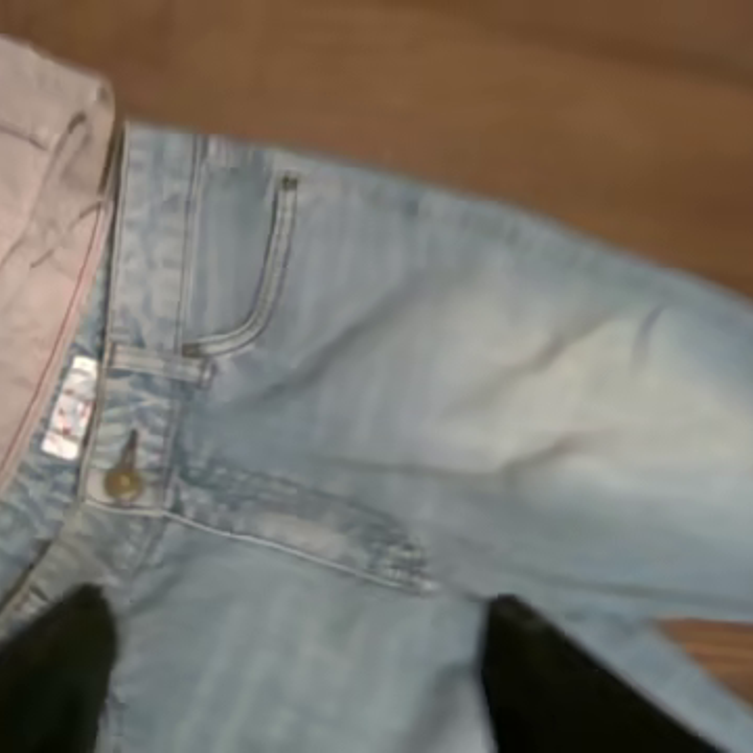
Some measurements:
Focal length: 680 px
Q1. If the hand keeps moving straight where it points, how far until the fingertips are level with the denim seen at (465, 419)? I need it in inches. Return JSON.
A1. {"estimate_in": 11.1}

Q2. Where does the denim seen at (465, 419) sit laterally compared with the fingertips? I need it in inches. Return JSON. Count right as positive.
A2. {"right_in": 3.9}

